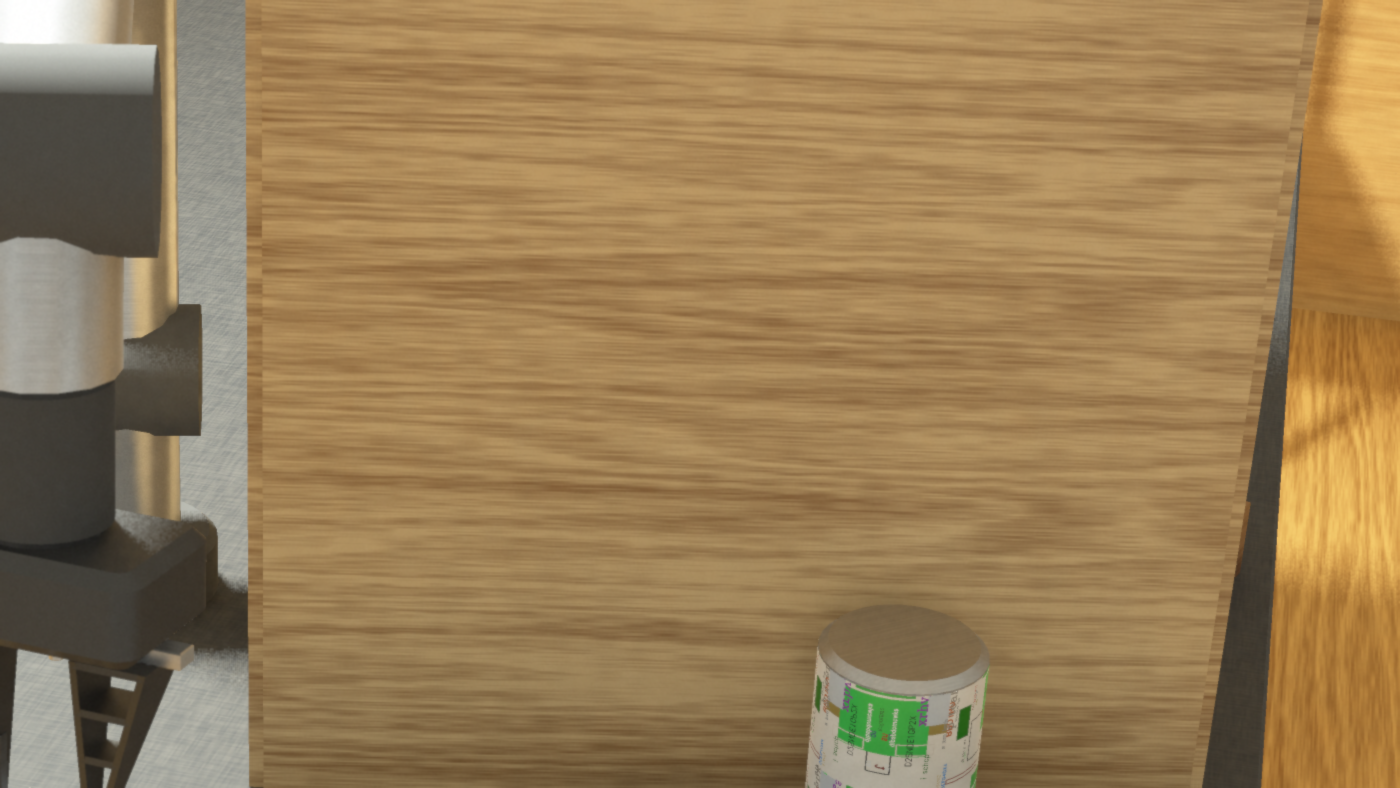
Is the spot at pixel <1006, 618> at less than 7.5 feet from the camera? Reply YES or NO.
YES
Tell me the distance between the camera and the spot at pixel <142, 522>.
~3.1 feet
Find the depth of the spot at pixel <1052, 697>.
~4.4 feet
Distance from the spot at pixel <1006, 618> to the spot at pixel <142, 522>?
~1.6 feet
how far away is the spot at pixel <493, 550> from the camera in this shot
~4.3 feet
